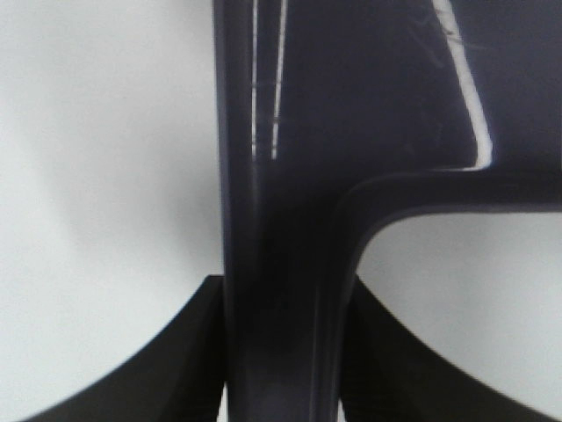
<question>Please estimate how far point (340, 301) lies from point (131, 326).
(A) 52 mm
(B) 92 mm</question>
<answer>(B) 92 mm</answer>
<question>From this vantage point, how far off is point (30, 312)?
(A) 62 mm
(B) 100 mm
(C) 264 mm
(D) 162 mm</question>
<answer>(D) 162 mm</answer>
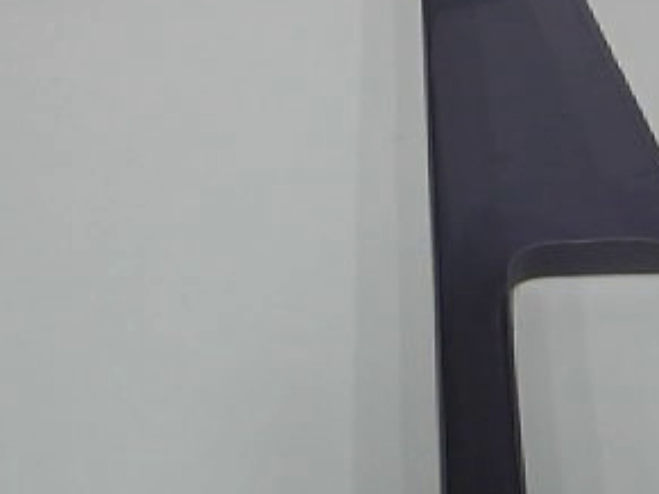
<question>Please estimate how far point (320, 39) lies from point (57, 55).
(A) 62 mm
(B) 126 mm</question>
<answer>(B) 126 mm</answer>
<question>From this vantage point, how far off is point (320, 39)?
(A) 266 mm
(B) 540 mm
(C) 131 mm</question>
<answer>(B) 540 mm</answer>
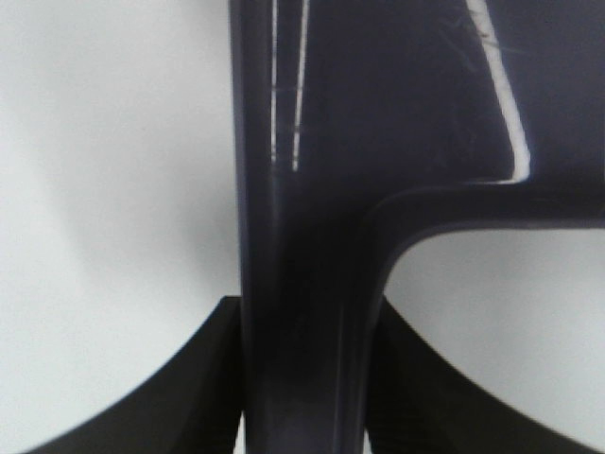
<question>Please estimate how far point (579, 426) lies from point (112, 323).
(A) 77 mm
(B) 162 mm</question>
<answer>(B) 162 mm</answer>
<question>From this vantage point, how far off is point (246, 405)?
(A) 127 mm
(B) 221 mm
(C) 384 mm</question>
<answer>(A) 127 mm</answer>
